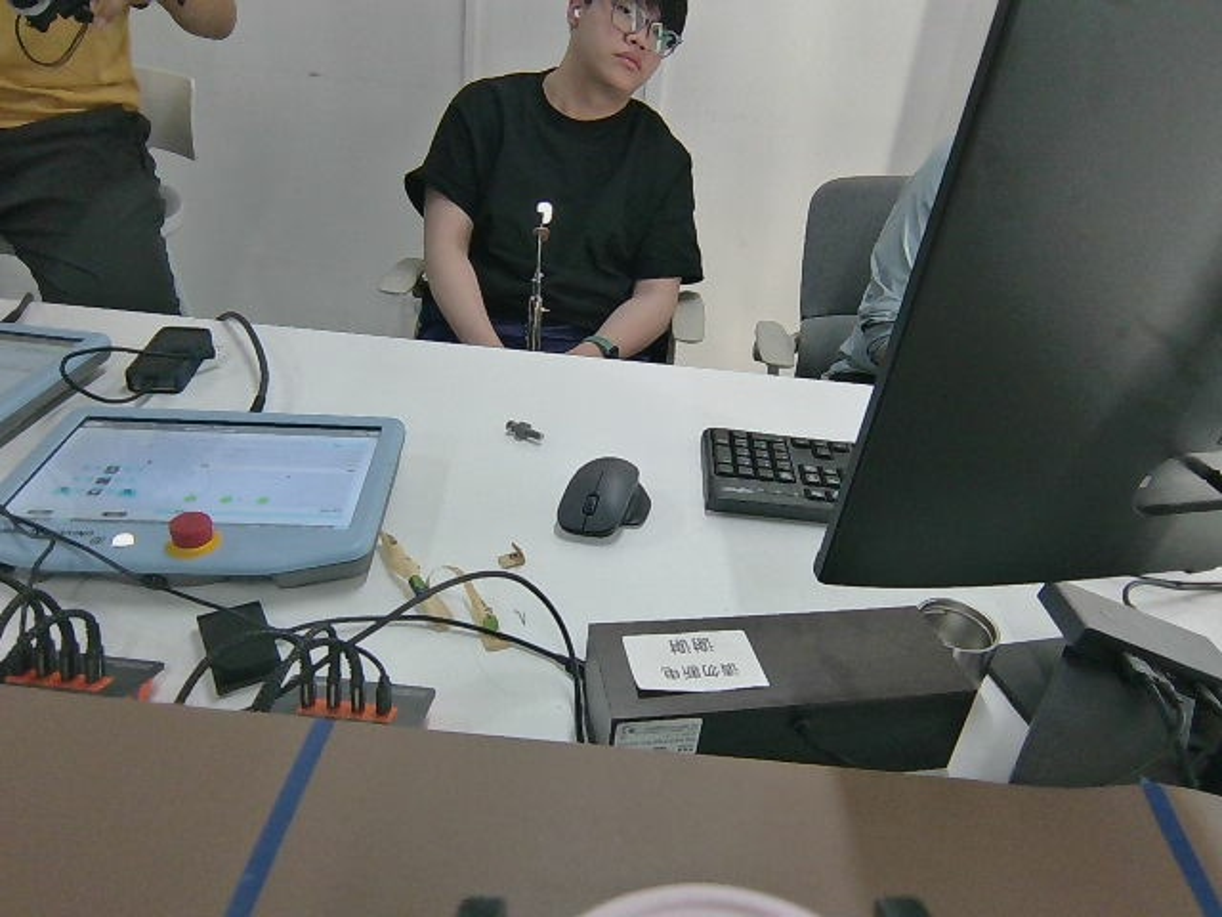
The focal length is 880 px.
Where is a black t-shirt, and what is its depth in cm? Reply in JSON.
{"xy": [552, 190], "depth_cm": 139.0}
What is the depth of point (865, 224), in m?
1.548
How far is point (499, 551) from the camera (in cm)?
72.0
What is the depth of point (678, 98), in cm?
207.3
